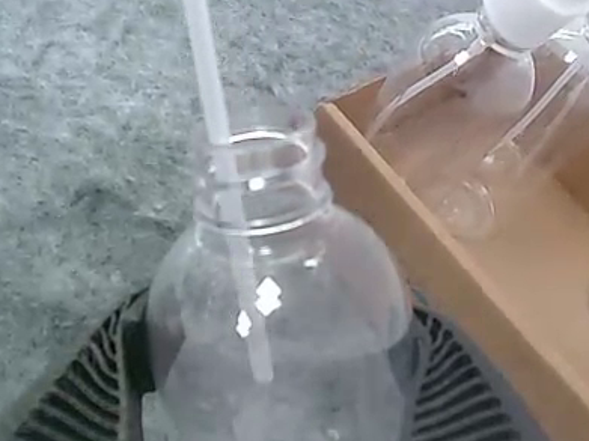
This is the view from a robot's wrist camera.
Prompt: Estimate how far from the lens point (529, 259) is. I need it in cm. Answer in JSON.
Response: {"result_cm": 29.4}

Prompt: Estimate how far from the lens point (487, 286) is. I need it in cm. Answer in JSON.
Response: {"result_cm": 21.3}

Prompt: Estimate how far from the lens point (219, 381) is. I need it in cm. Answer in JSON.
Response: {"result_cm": 10.6}

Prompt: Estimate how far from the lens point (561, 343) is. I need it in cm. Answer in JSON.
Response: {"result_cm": 27.2}

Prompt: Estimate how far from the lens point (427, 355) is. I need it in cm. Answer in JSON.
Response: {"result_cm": 10.3}

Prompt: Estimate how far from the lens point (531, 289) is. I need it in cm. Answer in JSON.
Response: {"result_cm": 28.4}

